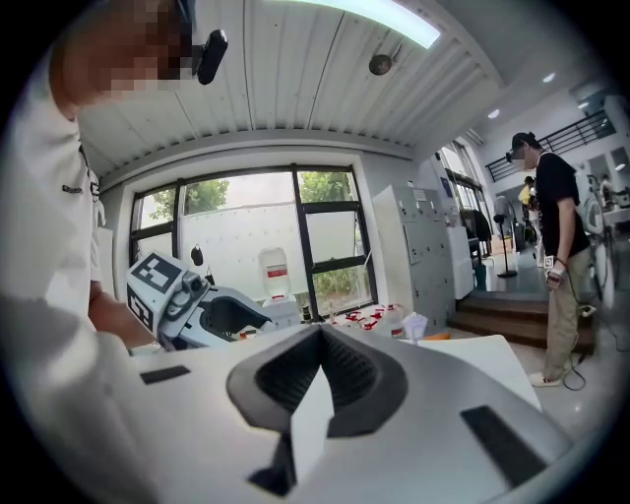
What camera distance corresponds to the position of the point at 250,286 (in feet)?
5.755

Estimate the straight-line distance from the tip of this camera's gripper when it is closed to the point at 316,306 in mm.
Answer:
1877

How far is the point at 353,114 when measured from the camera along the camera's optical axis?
150.7cm

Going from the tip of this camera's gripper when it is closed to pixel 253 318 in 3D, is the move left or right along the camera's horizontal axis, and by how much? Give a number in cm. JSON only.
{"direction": "left", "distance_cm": 9.6}

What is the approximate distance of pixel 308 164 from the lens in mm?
2071

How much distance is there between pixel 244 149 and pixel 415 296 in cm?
270.4

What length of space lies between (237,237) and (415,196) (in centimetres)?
231.1

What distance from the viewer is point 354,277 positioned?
2134 millimetres

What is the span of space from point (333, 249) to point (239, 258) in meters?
1.259

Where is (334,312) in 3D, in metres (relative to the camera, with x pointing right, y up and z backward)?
(0.181, -0.823, -1.891)

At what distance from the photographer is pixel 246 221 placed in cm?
182.6

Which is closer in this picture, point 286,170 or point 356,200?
point 286,170

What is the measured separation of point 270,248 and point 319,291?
0.973m

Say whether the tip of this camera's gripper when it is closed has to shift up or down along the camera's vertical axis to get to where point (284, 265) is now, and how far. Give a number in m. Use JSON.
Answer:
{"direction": "down", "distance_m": 0.082}

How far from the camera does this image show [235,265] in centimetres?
173.5

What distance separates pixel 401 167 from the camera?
86.28 inches

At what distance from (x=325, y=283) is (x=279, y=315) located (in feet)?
2.999

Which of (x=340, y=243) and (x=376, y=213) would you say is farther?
(x=340, y=243)

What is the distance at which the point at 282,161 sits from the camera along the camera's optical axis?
1.897 m

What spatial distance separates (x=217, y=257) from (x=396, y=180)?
2.846m

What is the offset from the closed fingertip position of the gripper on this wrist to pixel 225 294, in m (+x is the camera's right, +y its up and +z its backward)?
(-0.140, -0.015, -0.097)

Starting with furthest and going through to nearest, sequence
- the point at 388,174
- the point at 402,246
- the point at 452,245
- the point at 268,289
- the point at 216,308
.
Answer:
the point at 388,174
the point at 452,245
the point at 402,246
the point at 268,289
the point at 216,308

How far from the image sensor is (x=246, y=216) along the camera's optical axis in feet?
6.009

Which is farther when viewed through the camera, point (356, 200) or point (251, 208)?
point (356, 200)

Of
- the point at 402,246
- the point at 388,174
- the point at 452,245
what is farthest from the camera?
the point at 388,174

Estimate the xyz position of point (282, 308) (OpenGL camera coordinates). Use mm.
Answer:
(-334, -501, -1219)

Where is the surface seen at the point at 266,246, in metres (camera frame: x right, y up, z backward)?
(-0.704, 0.055, -1.860)
